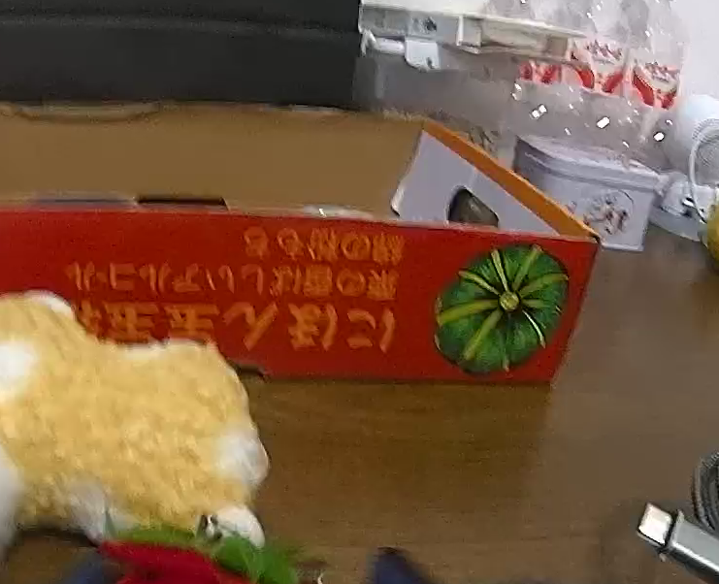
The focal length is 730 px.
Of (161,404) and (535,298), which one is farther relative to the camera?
(535,298)

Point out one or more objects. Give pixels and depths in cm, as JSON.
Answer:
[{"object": "plush toy", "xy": [49, 438], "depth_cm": 16.3}, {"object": "brown counter", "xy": [485, 458], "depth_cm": 26.0}, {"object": "red box", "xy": [184, 283], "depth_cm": 25.5}]

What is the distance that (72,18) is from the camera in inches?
16.75

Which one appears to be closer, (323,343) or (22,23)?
(323,343)

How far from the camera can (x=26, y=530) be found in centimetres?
18.3

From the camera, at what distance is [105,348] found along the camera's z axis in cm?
18.5

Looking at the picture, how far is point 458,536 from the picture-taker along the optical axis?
217mm

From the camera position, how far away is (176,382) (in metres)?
0.178

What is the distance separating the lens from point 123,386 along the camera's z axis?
172 millimetres

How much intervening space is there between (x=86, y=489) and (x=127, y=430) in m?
0.019

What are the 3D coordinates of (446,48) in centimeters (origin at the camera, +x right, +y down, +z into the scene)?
(6.2, -16.3, 46.6)

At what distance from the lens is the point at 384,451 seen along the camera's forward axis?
25.4cm

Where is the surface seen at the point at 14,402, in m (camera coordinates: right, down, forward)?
(-0.085, 0.026, 0.163)

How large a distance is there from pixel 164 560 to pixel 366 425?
14.4 cm

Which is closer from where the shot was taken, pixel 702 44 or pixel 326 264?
pixel 326 264

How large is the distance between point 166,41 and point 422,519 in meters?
0.353

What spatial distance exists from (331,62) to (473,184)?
13.4 centimetres

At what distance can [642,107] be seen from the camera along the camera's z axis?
587 mm
